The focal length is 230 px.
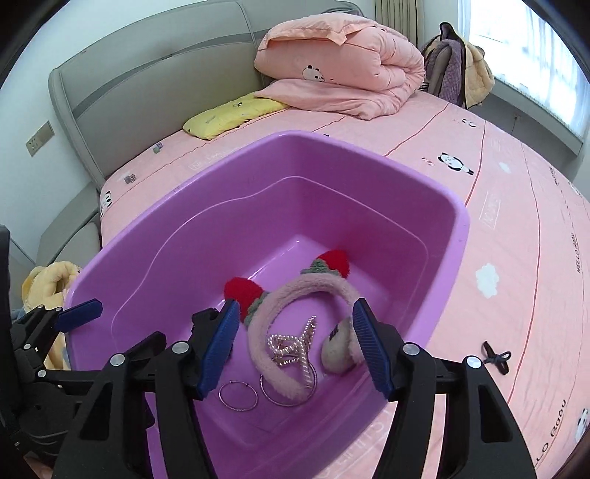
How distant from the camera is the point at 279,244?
37.7 centimetres

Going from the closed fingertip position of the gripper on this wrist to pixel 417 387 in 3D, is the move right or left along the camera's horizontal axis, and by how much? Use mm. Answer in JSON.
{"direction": "right", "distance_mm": 38}

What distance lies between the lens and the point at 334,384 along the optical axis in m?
0.236

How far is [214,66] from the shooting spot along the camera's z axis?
69.7 cm

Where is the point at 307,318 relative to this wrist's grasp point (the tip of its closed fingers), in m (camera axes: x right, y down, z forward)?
(0.014, 0.057, 0.177)

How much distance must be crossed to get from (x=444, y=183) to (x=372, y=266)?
36.1cm

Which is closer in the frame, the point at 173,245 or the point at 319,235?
the point at 173,245

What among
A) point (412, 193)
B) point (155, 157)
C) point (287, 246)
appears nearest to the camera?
point (412, 193)

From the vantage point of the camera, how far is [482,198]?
43.0 cm

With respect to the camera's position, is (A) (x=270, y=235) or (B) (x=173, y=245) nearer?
(B) (x=173, y=245)

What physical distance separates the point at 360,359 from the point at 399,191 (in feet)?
0.593

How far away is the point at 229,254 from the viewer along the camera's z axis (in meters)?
0.307

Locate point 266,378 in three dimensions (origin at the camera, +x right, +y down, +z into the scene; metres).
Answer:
(-0.031, 0.134, 0.210)

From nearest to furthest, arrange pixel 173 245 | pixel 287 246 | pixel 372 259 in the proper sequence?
pixel 173 245, pixel 372 259, pixel 287 246

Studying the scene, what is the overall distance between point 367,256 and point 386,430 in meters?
0.243

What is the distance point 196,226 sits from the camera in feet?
0.815

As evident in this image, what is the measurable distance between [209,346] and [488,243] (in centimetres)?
51.9

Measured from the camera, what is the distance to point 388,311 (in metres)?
0.285

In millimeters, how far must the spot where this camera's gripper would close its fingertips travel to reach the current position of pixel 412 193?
168

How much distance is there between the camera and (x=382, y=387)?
0.068 m

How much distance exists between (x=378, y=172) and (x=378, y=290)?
17.7 cm

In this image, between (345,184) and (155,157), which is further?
(155,157)

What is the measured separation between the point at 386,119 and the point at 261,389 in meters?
0.910

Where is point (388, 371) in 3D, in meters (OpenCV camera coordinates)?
(0.033, 0.043, 0.068)

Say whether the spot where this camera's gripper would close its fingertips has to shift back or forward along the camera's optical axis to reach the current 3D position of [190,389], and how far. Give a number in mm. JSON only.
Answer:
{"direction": "back", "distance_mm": 69}

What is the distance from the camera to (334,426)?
84mm

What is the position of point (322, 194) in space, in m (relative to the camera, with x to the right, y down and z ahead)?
(0.035, -0.077, 0.301)
